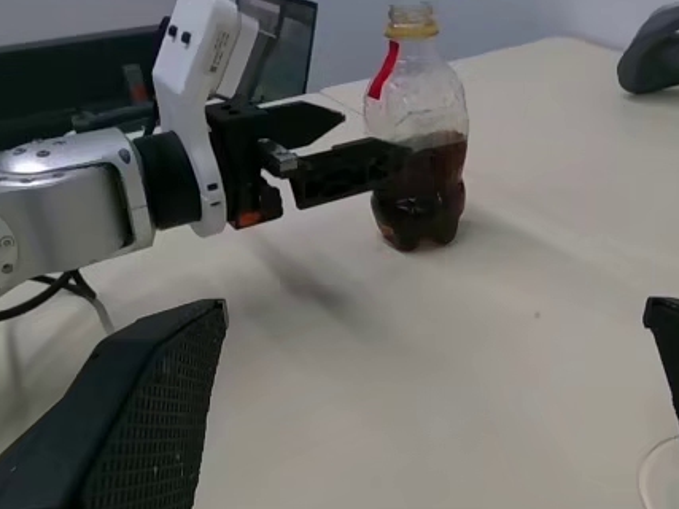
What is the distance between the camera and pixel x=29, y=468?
2.3 in.

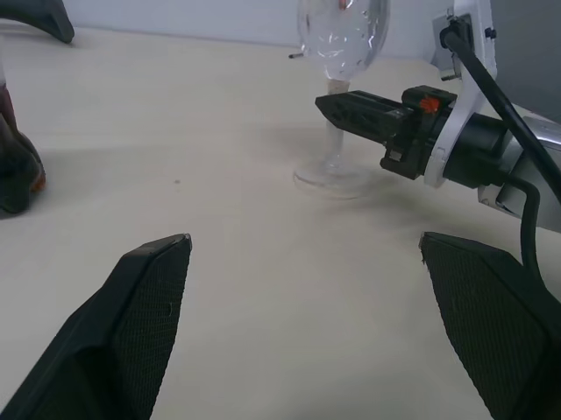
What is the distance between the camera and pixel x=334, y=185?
11.9 in.

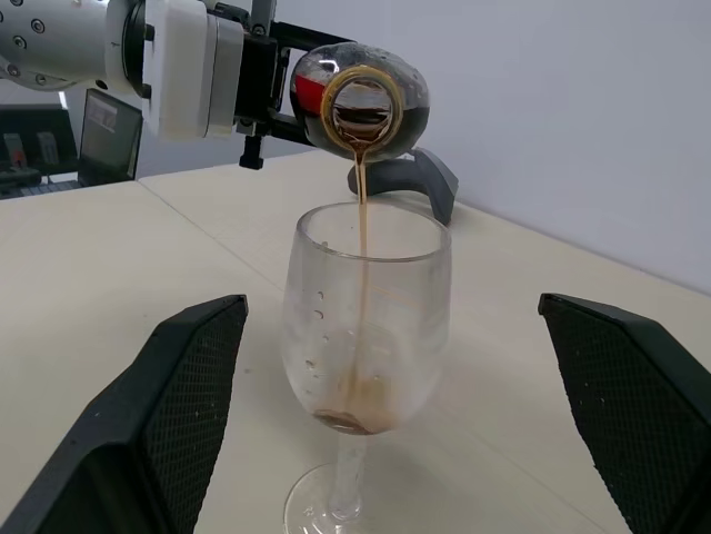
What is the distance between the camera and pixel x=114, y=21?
7.6 in.

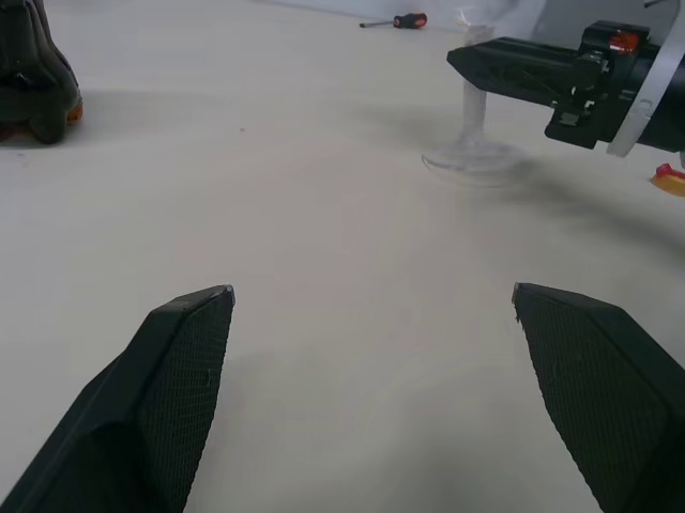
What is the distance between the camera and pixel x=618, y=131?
8.3 in.

